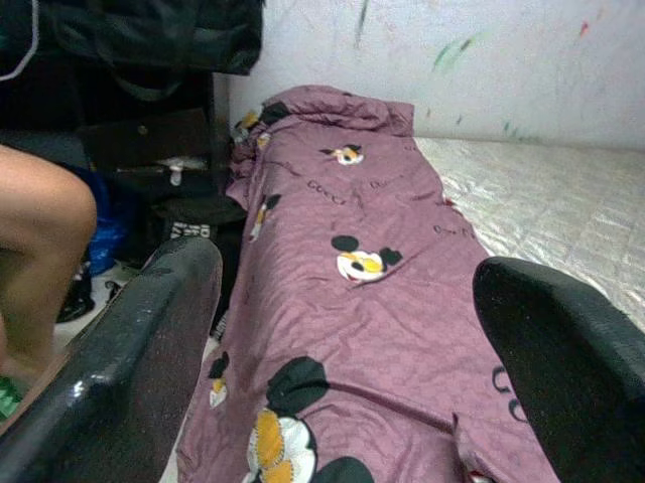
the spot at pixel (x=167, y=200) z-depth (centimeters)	105.8
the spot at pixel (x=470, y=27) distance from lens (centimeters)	130.0
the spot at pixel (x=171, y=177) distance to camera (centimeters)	105.2
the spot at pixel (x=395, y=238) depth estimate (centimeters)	83.6
